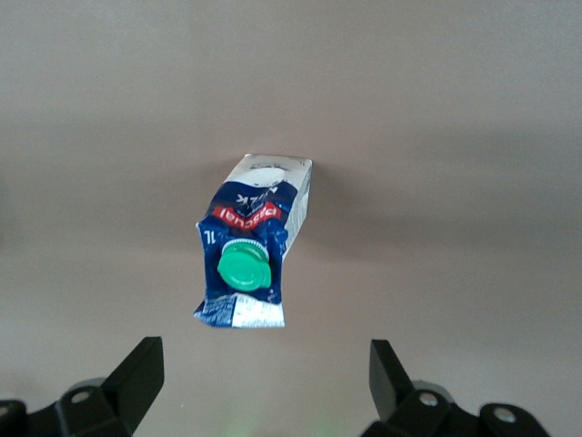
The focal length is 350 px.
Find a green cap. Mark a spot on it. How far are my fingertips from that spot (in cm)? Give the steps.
Where the fingertips would meet: at (270, 348), depth ≈ 16.4 cm
Green cap: at (243, 266), depth ≈ 21.8 cm
Forward = object depth - fingertip depth = 21.8 - 16.4 = 5.4 cm
Right of the fingertips ≈ -2.0 cm
Down from the fingertips ≈ -3.1 cm
Straight-line distance = √(forward² + right² + down²) = √(5.4² + (-2.0)² + (-3.1)²) = 6.5 cm
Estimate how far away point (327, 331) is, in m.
0.479
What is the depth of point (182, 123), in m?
0.383
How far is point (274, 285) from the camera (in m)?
0.226
